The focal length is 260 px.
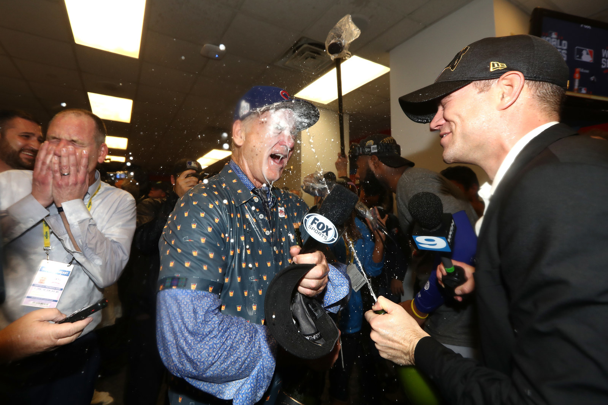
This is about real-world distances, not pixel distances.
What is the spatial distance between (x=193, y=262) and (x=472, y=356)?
67.3 inches

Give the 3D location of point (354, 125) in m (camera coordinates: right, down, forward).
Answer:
(0.76, -1.16, 3.96)

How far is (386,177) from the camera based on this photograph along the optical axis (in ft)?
7.84

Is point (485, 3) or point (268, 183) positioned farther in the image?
point (485, 3)

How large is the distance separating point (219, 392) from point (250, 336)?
0.21 m

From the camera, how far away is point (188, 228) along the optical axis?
0.89m

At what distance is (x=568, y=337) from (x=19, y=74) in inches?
98.7

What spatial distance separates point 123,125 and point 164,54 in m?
1.04

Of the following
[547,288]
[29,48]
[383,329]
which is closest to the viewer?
[547,288]

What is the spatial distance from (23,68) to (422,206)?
252 centimetres

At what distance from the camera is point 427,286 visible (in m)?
1.50

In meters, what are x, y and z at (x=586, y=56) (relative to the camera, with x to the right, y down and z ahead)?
(2.84, -1.47, 2.65)

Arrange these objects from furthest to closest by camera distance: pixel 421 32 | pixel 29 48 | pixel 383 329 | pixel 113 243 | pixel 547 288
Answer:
1. pixel 421 32
2. pixel 29 48
3. pixel 113 243
4. pixel 383 329
5. pixel 547 288

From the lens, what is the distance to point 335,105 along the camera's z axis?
10.4 ft

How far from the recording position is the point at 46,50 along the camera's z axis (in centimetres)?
203

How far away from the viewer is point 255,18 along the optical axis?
2578 millimetres

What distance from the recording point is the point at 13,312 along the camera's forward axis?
40.2 inches

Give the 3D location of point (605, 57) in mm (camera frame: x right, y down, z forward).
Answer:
(3094, -1493, 2707)

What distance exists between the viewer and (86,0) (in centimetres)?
213

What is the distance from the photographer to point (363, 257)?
7.43 feet

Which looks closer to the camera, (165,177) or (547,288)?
(547,288)

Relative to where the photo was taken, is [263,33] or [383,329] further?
[263,33]

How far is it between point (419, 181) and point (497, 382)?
1.44 m
